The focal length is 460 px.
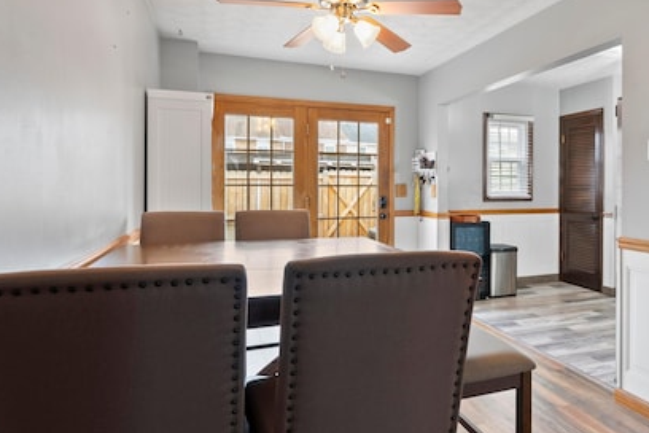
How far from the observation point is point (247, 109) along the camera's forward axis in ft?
15.4

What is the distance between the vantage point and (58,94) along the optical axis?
166cm

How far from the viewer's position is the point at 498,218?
521 centimetres

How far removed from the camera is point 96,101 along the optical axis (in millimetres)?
2178

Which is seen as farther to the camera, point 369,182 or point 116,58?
point 369,182

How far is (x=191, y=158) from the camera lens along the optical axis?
3797mm

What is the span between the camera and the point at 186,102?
376 centimetres

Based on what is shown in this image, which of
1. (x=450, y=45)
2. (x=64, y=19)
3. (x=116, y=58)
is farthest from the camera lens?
(x=450, y=45)

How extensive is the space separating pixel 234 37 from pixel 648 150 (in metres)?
3.32

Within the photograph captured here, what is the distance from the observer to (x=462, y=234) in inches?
184

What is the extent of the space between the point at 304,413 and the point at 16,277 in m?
0.59

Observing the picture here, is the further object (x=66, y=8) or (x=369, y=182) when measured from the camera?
(x=369, y=182)

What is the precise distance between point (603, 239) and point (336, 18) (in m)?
3.99

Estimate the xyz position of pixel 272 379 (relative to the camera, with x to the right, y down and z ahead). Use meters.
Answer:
(-0.14, 0.47, 1.40)

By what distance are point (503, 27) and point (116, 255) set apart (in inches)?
122

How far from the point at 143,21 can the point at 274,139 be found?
1.70 m

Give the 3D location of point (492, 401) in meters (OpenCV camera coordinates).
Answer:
(0.96, 1.04, 2.55)

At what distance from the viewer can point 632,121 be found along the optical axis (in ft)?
7.60

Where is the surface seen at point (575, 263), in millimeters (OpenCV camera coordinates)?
(2979, 558, 5157)

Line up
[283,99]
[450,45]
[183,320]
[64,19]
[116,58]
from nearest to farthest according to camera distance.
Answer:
1. [183,320]
2. [64,19]
3. [116,58]
4. [450,45]
5. [283,99]

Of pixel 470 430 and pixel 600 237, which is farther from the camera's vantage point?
pixel 600 237

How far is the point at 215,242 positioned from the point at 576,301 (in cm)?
377

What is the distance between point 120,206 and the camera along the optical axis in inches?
110
